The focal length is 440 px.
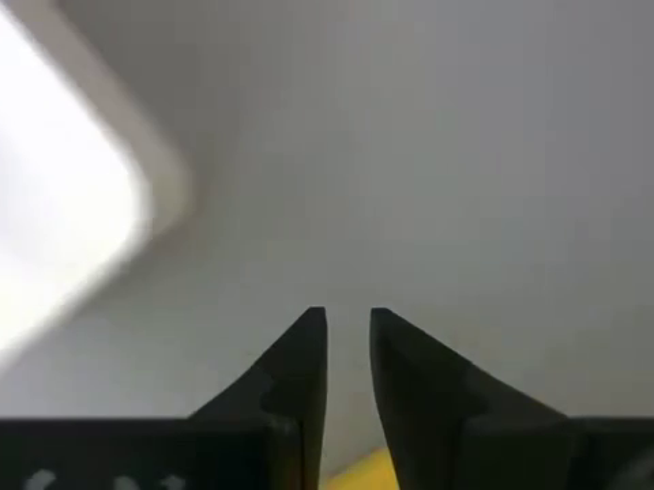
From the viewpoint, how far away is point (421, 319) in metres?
0.241

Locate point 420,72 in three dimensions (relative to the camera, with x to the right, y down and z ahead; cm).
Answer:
(4.7, -8.7, 22.5)

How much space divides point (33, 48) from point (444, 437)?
26.4 cm

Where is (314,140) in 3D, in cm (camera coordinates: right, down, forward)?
(-0.7, -5.4, 22.8)

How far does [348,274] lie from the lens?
237mm

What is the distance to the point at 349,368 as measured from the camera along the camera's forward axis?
0.243 metres

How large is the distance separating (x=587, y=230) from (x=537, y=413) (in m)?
0.209

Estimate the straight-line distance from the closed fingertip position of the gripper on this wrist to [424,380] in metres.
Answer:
0.041

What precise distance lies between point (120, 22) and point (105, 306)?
15.0 cm

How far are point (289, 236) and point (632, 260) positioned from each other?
18.3 cm

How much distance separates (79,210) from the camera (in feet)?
0.746

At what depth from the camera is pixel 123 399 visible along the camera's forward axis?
0.244 metres

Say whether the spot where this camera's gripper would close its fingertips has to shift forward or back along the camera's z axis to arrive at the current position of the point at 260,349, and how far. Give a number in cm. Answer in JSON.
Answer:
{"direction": "forward", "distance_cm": 13.2}

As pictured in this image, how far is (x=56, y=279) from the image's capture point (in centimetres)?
23.1

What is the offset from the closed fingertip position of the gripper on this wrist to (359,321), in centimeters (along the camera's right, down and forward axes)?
(1.2, 2.2, 13.1)

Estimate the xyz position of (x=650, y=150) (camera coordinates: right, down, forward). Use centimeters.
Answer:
(16.6, -4.8, 23.2)

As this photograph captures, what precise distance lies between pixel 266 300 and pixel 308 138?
89 millimetres

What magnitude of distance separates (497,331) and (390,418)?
0.572 ft

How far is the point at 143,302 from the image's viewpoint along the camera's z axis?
0.237 m

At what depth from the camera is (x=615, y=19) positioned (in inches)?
8.79

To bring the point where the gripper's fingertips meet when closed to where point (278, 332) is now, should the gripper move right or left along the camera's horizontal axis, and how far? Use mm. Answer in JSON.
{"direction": "left", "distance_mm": 32}

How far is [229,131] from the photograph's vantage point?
0.745ft
